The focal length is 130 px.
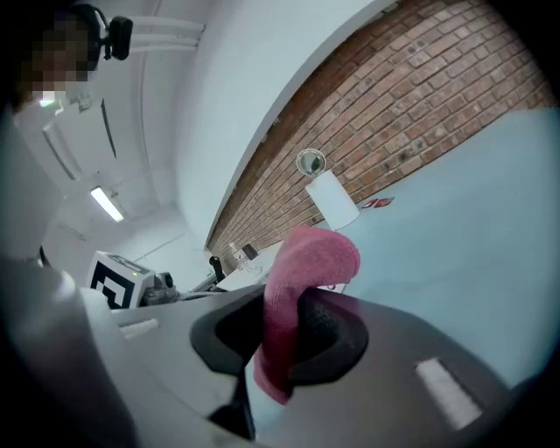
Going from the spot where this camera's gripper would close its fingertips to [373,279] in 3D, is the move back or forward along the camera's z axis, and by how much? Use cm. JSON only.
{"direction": "forward", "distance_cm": 7.1}

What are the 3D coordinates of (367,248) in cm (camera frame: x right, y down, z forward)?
(19.2, 6.3, 26.7)

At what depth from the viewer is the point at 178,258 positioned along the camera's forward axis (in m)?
2.89

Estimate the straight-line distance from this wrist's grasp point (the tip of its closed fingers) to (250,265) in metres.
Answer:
0.76

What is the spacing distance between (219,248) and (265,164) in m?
2.30

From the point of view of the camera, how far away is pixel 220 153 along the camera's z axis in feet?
3.20

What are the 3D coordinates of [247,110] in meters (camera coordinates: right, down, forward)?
(-0.209, -0.658, 0.647)

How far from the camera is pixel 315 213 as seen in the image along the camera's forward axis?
84.0 centimetres

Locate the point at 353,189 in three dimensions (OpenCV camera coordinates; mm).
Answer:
(373, -160, 629)

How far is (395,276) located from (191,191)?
7.902 ft

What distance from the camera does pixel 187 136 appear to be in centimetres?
124.6

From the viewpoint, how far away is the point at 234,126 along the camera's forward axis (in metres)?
0.76

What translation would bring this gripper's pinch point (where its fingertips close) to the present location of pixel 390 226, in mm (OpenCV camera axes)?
(269, -39, 161)

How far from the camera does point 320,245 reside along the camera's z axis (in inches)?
3.82

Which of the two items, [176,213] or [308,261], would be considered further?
[176,213]

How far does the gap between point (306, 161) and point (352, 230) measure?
0.36m

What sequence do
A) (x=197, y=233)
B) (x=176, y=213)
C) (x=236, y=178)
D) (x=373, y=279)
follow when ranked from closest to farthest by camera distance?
1. (x=373, y=279)
2. (x=236, y=178)
3. (x=197, y=233)
4. (x=176, y=213)

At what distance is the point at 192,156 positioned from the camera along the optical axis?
1.34 meters

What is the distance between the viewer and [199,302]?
61 millimetres

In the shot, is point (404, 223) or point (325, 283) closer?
point (325, 283)

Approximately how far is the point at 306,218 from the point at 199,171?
134.8cm

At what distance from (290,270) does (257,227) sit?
1255mm

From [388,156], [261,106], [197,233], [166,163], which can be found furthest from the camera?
[197,233]

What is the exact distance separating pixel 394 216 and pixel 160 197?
424.3cm

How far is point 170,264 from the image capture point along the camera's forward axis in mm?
2713

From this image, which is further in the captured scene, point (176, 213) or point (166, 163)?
point (176, 213)

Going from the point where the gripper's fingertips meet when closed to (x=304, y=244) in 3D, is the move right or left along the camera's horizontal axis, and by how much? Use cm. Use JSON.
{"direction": "right", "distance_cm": 2.4}
